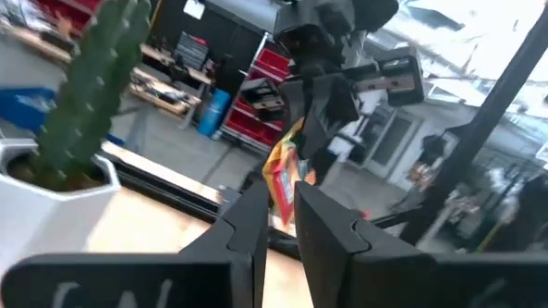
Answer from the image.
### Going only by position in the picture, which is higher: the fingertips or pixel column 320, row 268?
the fingertips

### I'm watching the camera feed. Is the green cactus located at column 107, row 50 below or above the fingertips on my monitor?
above

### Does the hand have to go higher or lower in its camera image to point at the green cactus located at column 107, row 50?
up

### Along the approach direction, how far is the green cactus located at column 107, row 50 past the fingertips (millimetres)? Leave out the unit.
216

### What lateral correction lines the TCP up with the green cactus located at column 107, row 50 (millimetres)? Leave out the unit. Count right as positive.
-159

